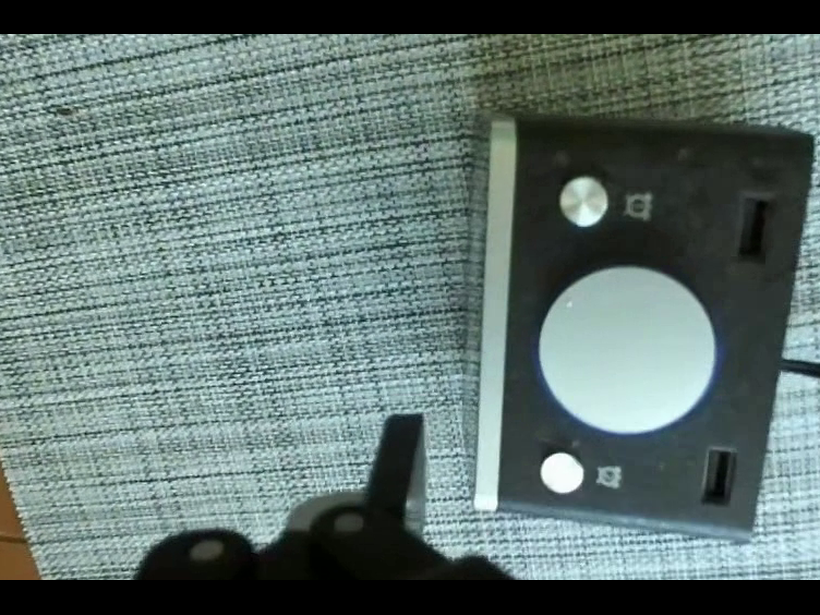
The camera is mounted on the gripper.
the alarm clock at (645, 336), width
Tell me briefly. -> Around 0.066 m across.
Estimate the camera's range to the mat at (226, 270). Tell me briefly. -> Estimated at 0.258 m.
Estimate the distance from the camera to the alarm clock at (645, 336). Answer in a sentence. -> It's 0.176 m away.
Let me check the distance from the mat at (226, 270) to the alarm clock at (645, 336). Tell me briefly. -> Estimated: 0.146 m.
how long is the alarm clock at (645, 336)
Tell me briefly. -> Somewhere around 0.093 m.
